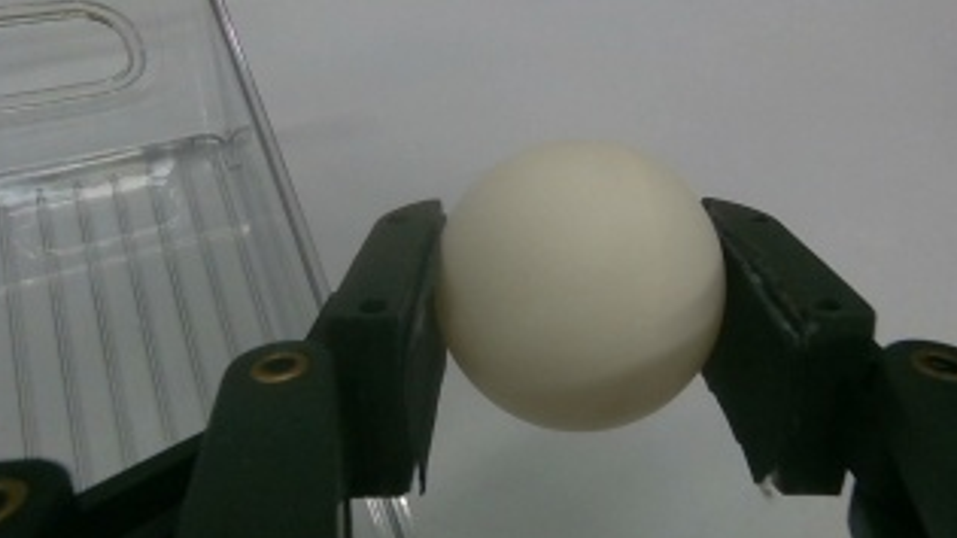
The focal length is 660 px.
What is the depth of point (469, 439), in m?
0.19
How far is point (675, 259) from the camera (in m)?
0.07
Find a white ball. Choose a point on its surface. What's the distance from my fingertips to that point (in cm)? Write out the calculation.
Where the fingertips would meet: pixel (563, 256), depth ≈ 11.4 cm
White ball: pixel (581, 293), depth ≈ 6.9 cm
Forward = object depth − fingertip depth = 6.9 − 11.4 = -4.5 cm
Right of the fingertips ≈ -0.2 cm
Down from the fingertips ≈ 0.1 cm
Total distance = √(forward² + right² + down²) = √((-4.5)² + (-0.2)² + 0.1²) = 4.5 cm
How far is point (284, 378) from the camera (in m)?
0.07
